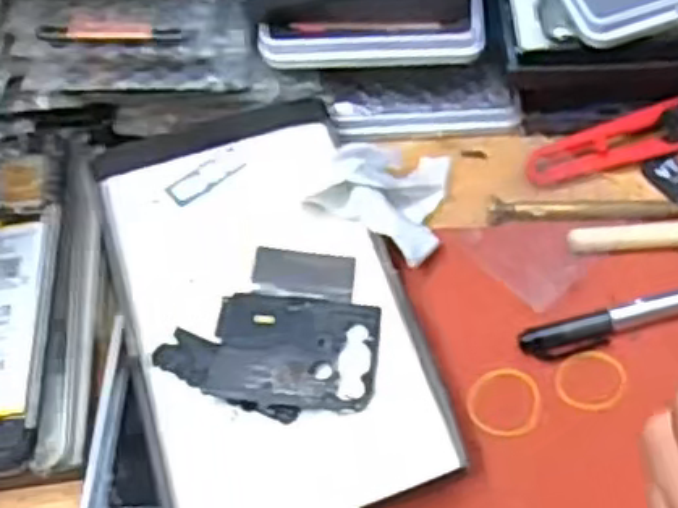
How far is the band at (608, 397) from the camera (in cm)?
38.6
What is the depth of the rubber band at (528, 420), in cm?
38.0
